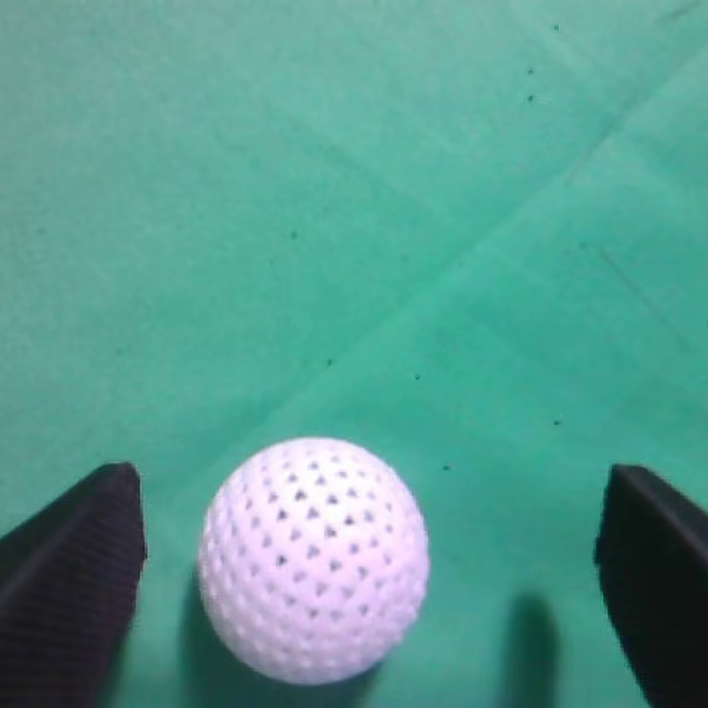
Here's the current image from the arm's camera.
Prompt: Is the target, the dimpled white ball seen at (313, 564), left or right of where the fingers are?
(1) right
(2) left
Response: (2)

